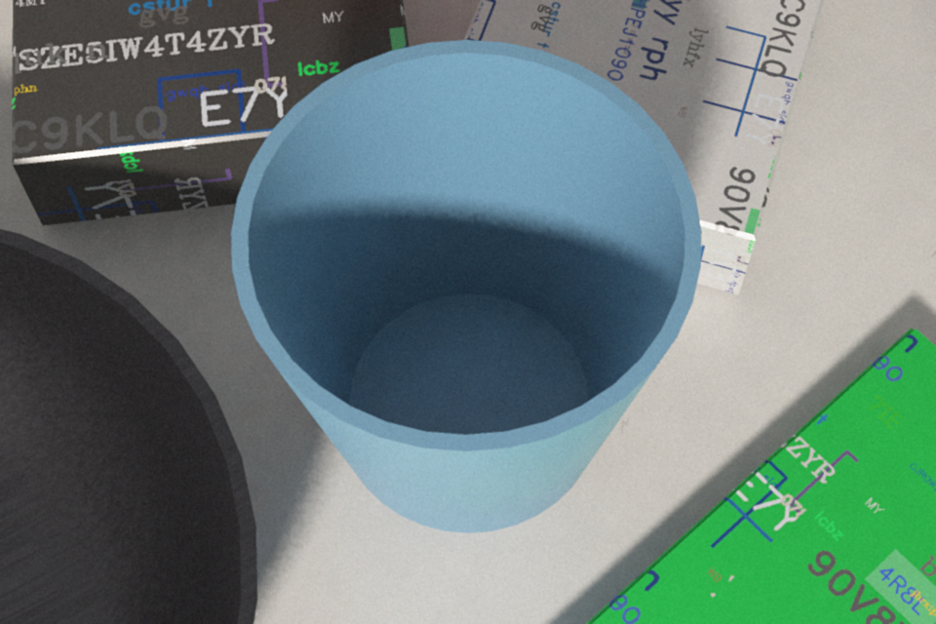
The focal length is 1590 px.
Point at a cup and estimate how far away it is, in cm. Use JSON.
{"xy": [466, 271], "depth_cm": 35.6}
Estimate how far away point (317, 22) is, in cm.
36.7
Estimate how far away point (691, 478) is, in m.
0.347
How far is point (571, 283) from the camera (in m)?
0.343
